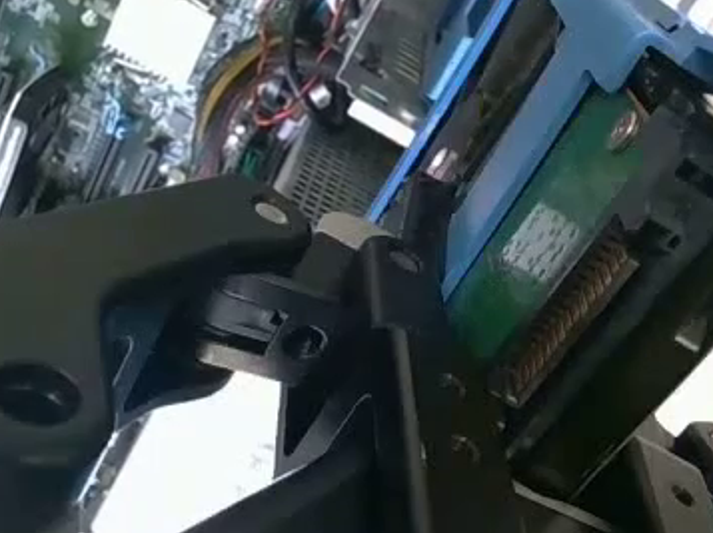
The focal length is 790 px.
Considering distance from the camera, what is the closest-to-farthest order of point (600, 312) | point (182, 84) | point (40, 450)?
point (40, 450)
point (600, 312)
point (182, 84)

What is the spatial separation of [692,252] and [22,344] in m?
0.069

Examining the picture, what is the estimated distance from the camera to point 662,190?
8.6 centimetres

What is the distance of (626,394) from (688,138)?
0.033 m

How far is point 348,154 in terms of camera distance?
15.44 inches

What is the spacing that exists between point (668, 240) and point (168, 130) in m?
0.395

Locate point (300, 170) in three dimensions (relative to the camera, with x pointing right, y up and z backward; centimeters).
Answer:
(-2.4, 4.2, -35.4)

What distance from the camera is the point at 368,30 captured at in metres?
0.309

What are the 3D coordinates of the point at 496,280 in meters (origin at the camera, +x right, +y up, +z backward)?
(0.020, -0.002, -0.113)

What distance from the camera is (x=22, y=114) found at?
38.5cm

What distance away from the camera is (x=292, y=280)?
10.9 cm

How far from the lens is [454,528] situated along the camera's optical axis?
0.072 meters

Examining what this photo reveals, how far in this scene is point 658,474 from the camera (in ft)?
0.315

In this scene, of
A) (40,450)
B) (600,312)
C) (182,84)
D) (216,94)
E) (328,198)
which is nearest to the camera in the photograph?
(40,450)

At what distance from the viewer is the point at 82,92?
0.445 meters

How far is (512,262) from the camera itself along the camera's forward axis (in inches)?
4.35

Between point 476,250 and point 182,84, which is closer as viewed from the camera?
point 476,250

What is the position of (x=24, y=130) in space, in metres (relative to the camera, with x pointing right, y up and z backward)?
(-0.153, 0.063, -0.389)

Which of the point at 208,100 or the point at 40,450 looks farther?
the point at 208,100

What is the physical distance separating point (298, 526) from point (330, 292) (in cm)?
4.3

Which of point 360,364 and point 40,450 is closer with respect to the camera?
point 40,450

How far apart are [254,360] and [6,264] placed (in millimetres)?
39

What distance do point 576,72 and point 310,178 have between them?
249 millimetres
